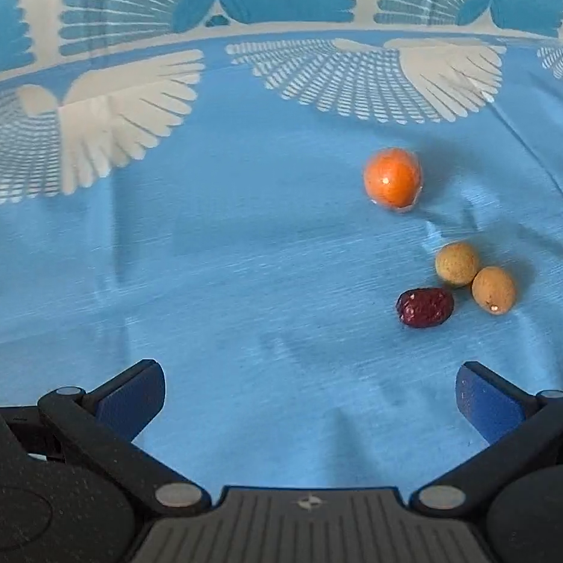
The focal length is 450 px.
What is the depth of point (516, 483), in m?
0.06
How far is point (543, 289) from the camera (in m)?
0.26
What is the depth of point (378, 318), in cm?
24.1
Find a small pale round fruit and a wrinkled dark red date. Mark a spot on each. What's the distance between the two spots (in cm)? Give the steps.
Small pale round fruit: pixel (495, 292), depth ≈ 23.6 cm
Wrinkled dark red date: pixel (428, 306), depth ≈ 23.3 cm
Offset in the image plane ≈ 4.1 cm
Depth offset = 23.6 - 23.3 = 0.3 cm
Distance = √(offset in the image plane² + depth offset²) = √(4.1² + 0.3²) = 4.1 cm
